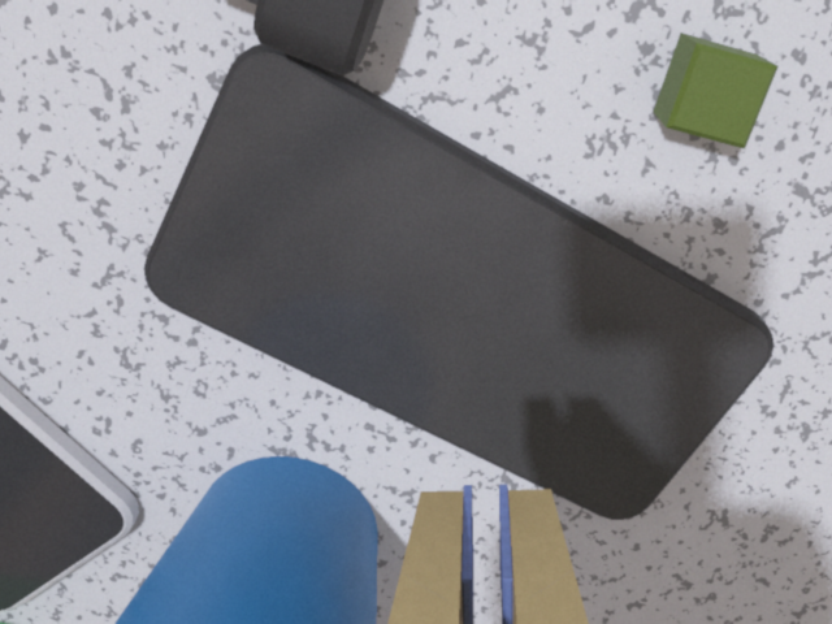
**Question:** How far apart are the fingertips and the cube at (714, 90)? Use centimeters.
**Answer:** 11.3 cm from the fingertips.

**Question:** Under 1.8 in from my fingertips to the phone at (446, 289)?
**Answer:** No.

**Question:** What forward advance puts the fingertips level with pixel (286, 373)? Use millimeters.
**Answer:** 110 mm in the pointing direction.

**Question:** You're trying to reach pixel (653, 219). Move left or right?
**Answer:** Pretty sure it's right.

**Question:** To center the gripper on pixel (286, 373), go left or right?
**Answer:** Left, judging by the image.

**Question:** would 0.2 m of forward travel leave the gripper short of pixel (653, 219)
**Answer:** No.

